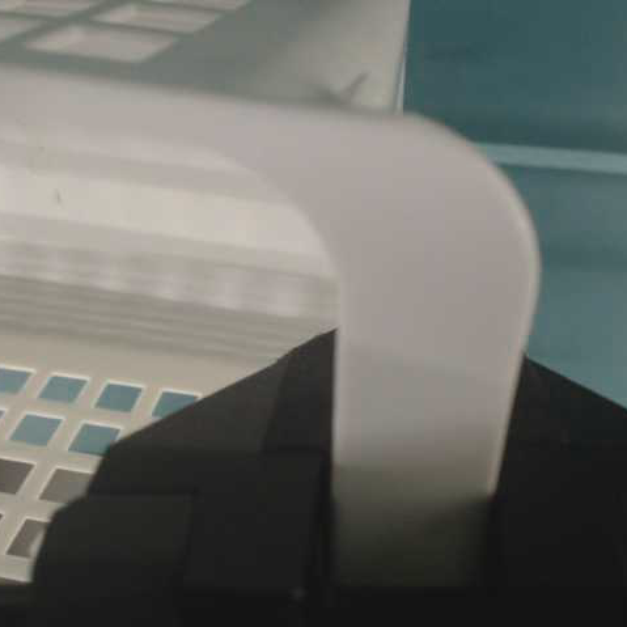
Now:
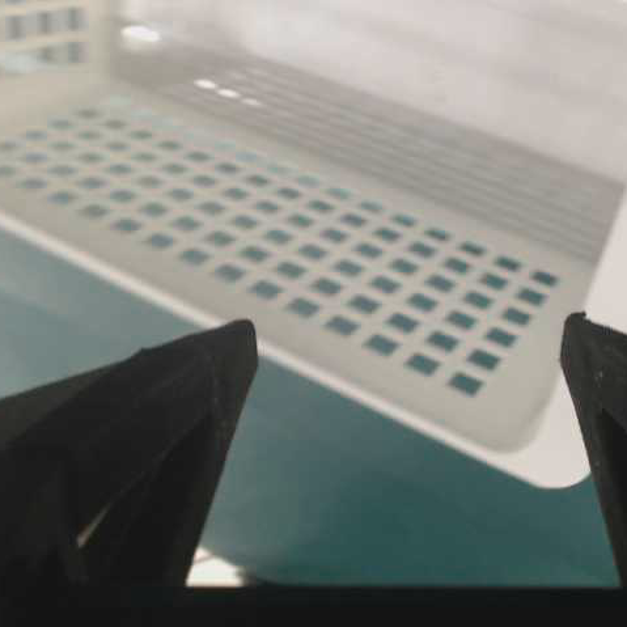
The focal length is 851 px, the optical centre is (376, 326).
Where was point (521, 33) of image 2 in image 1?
out of view
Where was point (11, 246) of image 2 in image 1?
out of view
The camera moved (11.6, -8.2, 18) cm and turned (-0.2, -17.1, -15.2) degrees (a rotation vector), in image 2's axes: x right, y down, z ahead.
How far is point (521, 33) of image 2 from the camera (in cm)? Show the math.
In image 1: out of view, so can't triangulate
Estimated depth ≈ 29.8 cm
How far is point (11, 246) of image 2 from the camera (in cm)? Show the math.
In image 1: out of view, so can't triangulate
Estimated depth ≈ 47.7 cm
